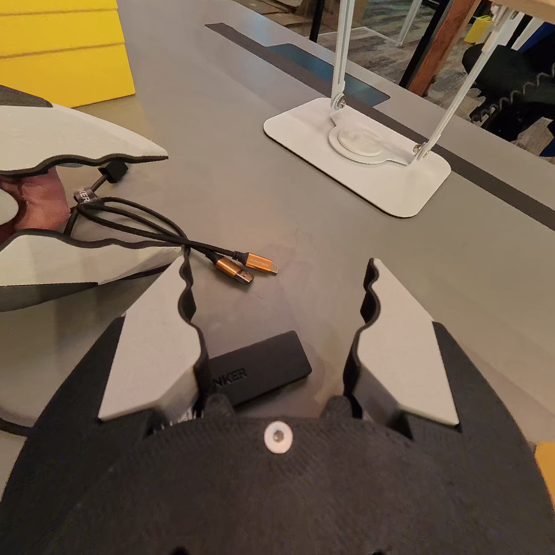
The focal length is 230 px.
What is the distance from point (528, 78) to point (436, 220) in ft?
4.965

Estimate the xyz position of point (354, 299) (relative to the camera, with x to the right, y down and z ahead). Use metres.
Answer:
(0.065, 0.019, 0.196)

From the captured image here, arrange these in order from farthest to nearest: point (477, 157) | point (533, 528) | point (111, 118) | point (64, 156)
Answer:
point (477, 157) → point (111, 118) → point (64, 156) → point (533, 528)

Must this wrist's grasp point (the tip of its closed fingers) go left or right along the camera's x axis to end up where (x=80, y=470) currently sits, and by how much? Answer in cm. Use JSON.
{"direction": "left", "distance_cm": 4.1}

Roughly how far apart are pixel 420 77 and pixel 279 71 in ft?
7.944

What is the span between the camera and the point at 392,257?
225 millimetres

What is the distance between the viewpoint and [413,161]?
0.293 m

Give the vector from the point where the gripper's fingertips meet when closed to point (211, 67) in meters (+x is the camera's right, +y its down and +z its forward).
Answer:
(-0.108, -0.325, 0.224)

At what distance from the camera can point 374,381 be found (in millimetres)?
65

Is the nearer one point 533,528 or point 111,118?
point 533,528

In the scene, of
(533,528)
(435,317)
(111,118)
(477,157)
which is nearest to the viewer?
(533,528)

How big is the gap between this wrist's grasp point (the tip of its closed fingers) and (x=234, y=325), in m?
0.062

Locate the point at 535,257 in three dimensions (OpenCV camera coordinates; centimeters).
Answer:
(28.1, -2.2, 25.4)

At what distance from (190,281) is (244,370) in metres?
0.064

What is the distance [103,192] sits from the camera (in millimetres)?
215

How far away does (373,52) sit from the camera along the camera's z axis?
8.842 ft

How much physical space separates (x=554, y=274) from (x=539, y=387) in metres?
0.142

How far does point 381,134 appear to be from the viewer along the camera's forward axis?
336 millimetres

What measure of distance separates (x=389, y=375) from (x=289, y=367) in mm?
93

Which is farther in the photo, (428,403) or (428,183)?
(428,183)

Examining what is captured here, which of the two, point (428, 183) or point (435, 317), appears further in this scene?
point (428, 183)

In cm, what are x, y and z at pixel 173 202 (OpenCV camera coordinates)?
(-9.9, -7.1, 22.1)

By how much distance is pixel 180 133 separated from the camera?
10.92 inches

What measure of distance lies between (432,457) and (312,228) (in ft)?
0.657

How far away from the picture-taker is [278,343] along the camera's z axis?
0.157m

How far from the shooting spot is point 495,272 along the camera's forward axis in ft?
0.769

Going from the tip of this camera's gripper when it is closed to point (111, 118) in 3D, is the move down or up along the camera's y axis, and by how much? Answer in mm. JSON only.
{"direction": "up", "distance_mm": 172}
